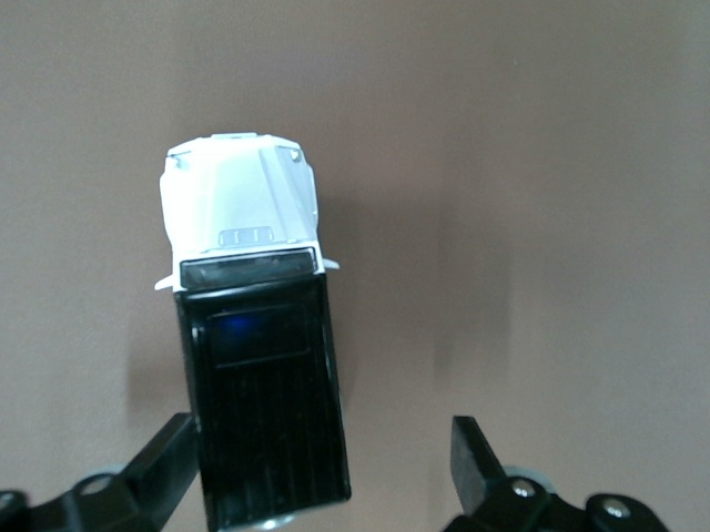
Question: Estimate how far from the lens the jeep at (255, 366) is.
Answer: ~121 millimetres

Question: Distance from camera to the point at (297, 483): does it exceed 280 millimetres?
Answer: no

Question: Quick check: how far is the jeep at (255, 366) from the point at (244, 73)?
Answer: ~117 millimetres

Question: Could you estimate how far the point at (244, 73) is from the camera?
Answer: ~170 millimetres

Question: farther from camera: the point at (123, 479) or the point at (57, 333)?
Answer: the point at (57, 333)

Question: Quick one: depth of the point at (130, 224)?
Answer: ~161 millimetres

